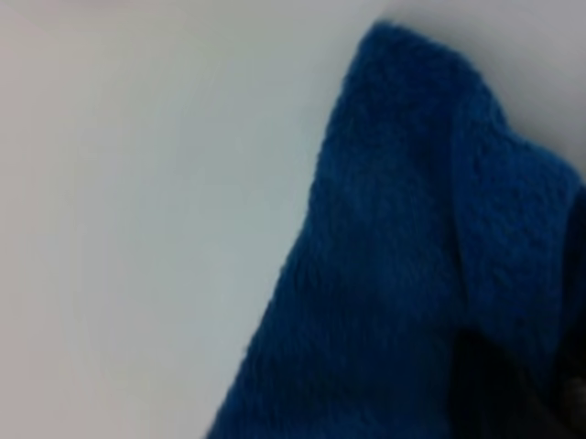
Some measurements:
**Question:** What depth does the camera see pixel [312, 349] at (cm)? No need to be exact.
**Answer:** 12 cm

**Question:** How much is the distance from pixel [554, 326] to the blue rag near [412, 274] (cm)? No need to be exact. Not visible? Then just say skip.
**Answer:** 3 cm

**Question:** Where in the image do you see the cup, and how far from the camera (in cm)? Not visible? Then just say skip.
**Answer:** skip

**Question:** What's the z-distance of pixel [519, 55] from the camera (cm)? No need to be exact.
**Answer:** 12 cm

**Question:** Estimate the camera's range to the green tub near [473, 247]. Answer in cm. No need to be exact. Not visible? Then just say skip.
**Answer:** skip

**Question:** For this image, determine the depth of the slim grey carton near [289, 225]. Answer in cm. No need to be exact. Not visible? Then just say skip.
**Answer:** skip

